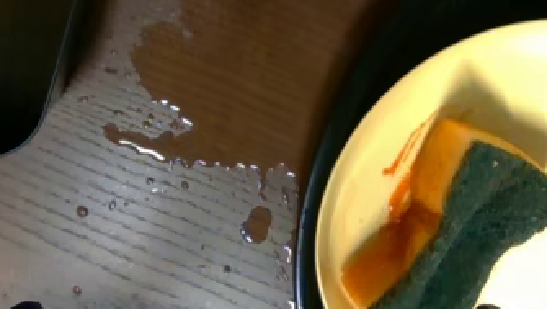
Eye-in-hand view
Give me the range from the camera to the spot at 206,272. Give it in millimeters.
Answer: 252
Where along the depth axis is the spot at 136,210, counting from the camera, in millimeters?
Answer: 241
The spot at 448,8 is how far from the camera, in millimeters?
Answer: 218
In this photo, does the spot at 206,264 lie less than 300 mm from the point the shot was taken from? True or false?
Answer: true
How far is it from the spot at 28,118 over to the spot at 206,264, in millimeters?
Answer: 103
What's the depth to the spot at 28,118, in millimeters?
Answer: 224
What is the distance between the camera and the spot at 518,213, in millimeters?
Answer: 209
